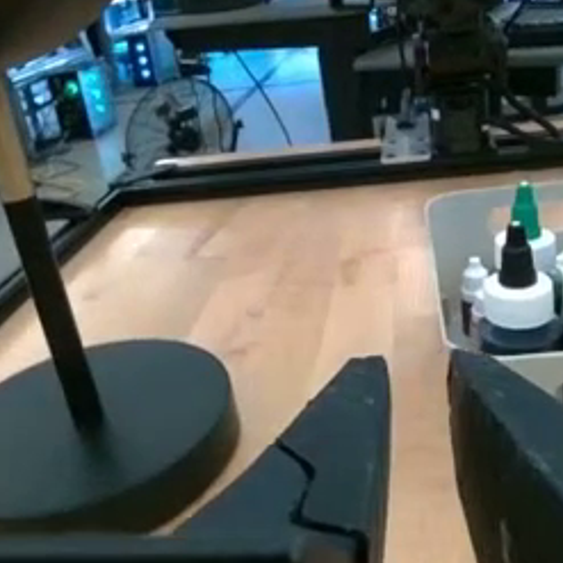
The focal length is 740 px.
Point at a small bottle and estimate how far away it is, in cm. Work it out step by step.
Pixel: (523, 329)
Opposite edges: (520, 224), (520, 354)
Apparent span = 354 - 224 = 130 px
Actual span ≈ 5.0 cm
Depth = focal length × actual span / apparent span = 740 × 5.0 / 130 = 28.5 cm
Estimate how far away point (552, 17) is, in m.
1.01
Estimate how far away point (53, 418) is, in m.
0.38
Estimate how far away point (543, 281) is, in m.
0.29
